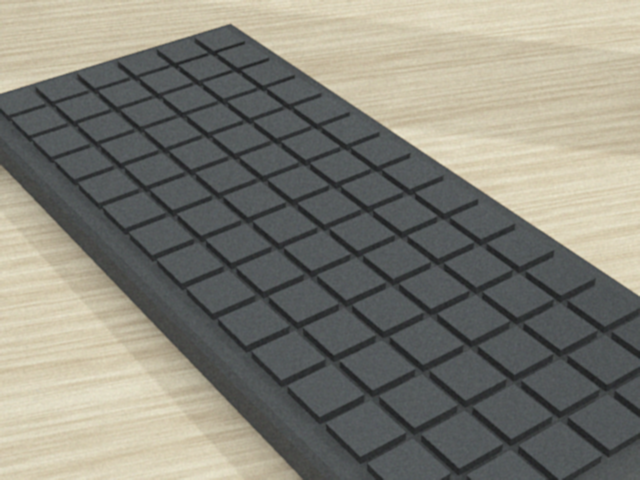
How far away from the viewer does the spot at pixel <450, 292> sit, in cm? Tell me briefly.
It's about 39.6 cm away.
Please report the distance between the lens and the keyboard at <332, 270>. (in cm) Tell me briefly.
I'd say 40.5 cm.
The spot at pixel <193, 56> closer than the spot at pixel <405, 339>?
No
